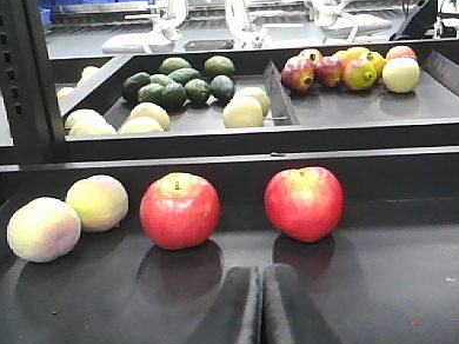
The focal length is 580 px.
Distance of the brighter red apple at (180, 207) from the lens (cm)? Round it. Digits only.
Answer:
69
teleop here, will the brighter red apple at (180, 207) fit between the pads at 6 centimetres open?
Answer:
no
